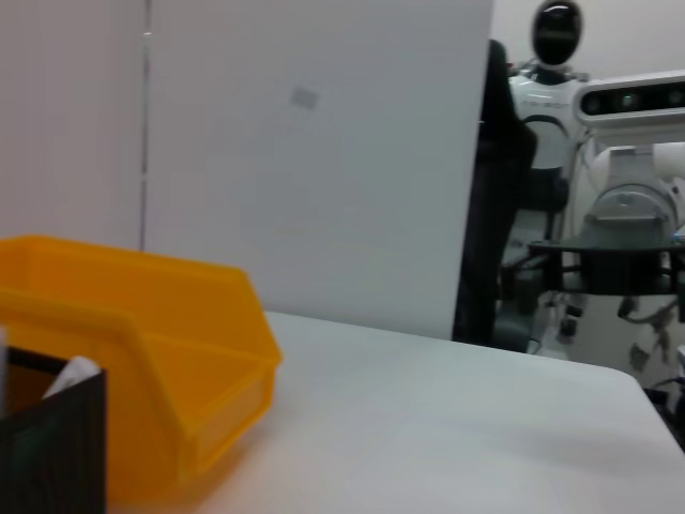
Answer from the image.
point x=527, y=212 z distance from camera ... 2435 mm
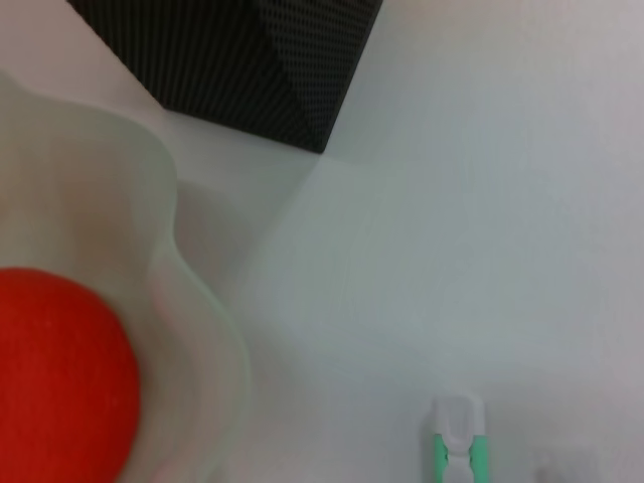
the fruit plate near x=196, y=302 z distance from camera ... 177 mm
